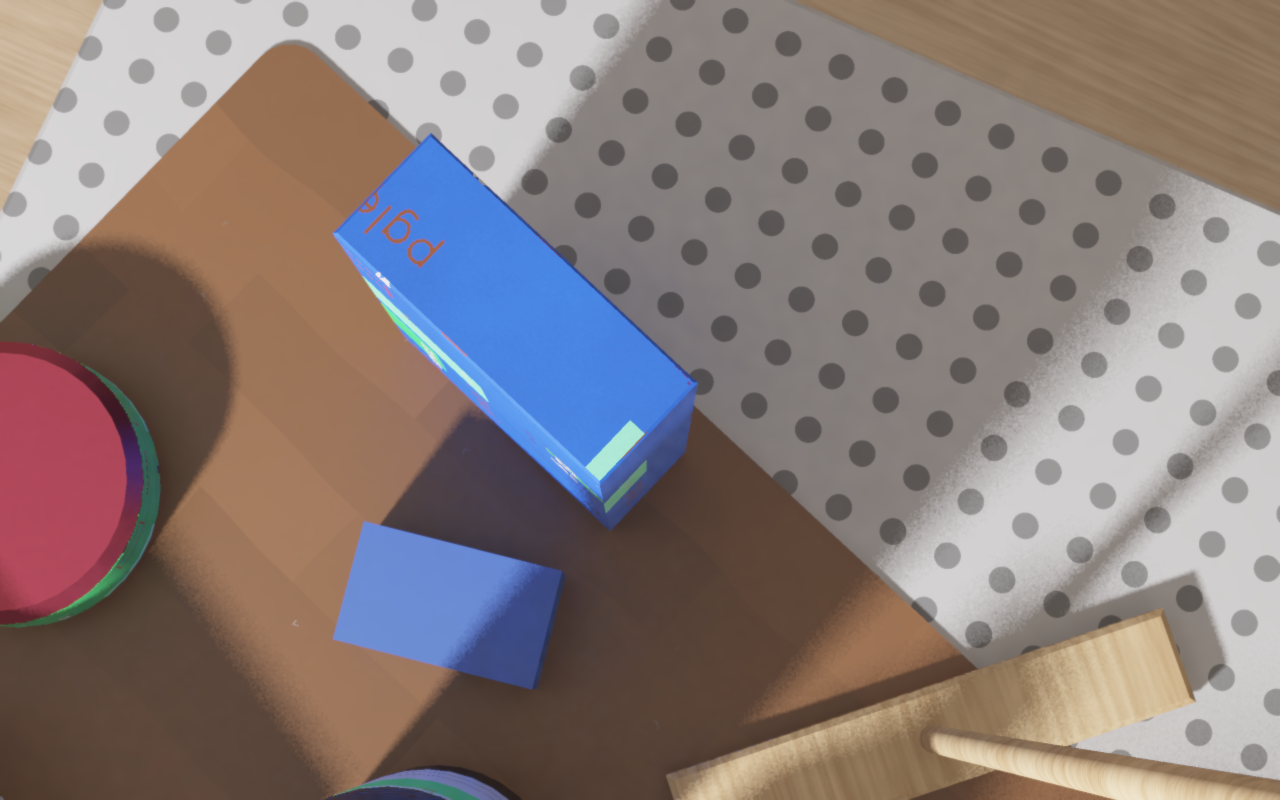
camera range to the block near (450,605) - 28.0 inches
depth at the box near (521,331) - 22.7 inches
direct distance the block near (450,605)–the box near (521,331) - 6.2 inches
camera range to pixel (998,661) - 29.4 inches
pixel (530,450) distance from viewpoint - 28.3 inches
